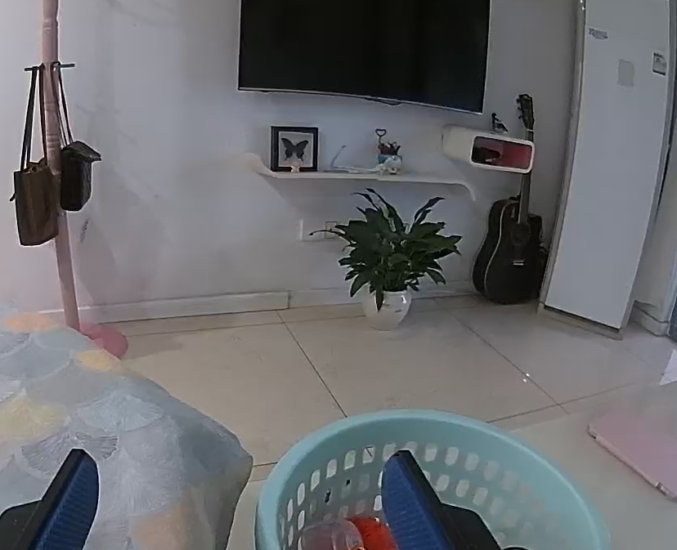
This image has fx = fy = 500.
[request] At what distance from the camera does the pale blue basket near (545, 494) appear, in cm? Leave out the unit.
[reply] 36.8
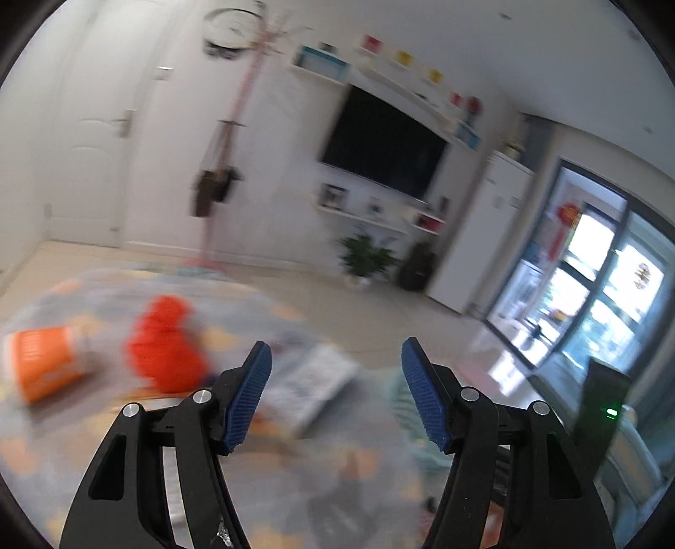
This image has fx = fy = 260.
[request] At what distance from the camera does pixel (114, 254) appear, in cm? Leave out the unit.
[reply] 133.5
